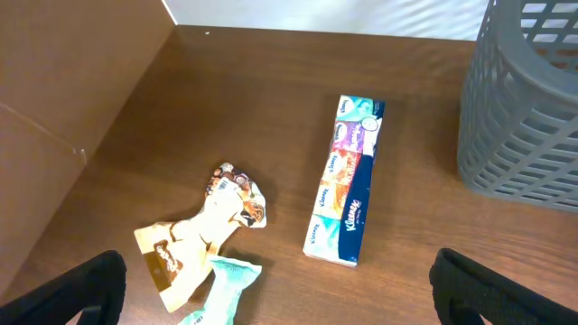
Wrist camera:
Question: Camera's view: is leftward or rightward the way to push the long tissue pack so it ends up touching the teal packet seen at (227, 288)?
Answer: leftward

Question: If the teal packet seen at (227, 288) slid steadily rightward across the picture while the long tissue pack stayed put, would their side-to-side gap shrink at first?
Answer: yes

